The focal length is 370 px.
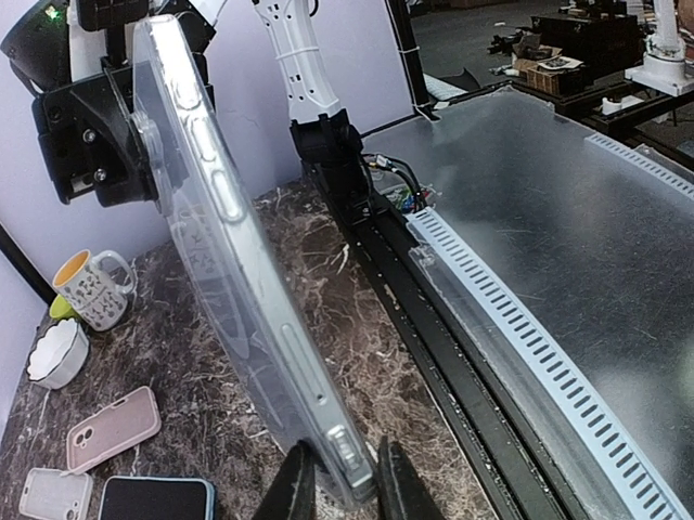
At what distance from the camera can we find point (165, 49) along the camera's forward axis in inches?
2.94

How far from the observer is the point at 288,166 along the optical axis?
77.3 cm

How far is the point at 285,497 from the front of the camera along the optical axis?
0.06 m

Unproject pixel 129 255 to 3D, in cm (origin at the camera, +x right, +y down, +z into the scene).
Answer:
(-49.2, -1.5, 78.3)

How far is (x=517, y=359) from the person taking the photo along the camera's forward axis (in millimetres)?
308

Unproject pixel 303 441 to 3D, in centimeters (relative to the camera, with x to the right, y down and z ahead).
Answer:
(-0.9, 4.6, 8.7)

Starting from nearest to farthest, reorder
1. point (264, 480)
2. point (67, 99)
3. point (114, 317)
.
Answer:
point (67, 99) < point (264, 480) < point (114, 317)

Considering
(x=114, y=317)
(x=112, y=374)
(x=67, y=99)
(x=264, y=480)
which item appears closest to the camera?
(x=67, y=99)

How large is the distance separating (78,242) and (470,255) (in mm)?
826

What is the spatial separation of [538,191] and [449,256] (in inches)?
7.04

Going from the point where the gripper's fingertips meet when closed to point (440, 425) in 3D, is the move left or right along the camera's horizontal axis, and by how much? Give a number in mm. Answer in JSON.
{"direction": "right", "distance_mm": 85}

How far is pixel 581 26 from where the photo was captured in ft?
7.21

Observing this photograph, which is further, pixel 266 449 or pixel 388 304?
pixel 388 304

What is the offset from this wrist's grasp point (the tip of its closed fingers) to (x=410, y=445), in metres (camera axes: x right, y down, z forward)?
(0.058, 0.102, 0.192)

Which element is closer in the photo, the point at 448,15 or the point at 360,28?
the point at 360,28

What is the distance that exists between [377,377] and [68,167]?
0.31m

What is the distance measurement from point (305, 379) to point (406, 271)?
37.5cm

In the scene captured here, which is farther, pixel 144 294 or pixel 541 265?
pixel 144 294

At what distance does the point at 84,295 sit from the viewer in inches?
19.48

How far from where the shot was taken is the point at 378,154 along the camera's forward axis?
2.063 ft

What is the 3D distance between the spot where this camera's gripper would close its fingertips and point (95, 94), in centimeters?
18.3

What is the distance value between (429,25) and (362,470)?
6.17 metres

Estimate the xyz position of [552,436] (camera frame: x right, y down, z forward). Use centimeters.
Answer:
(17.3, 14.2, 24.4)

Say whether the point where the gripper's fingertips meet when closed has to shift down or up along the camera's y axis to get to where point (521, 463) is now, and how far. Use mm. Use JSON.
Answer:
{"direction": "down", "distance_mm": 105}

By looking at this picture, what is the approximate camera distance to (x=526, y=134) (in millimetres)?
590

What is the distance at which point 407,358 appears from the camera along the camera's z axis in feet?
1.15

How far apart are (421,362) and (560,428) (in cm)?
14.6
